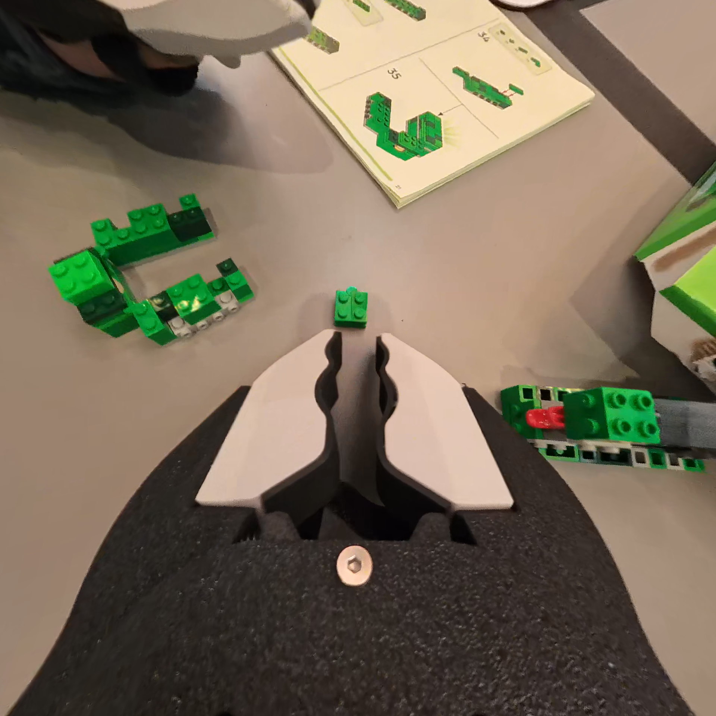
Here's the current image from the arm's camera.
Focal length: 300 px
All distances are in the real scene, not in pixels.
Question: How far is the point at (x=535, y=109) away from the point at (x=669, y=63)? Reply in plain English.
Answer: About 14.1cm.

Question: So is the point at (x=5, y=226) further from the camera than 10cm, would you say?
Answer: Yep

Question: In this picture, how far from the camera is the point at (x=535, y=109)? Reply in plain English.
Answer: It's 20.6cm away.

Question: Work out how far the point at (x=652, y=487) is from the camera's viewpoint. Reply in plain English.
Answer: I'd say 14.6cm.

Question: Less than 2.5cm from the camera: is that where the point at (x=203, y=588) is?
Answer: Nope

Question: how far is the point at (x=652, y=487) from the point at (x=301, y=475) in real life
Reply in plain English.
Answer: Around 17.8cm.

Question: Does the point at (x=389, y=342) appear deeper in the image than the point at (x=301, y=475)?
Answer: Yep

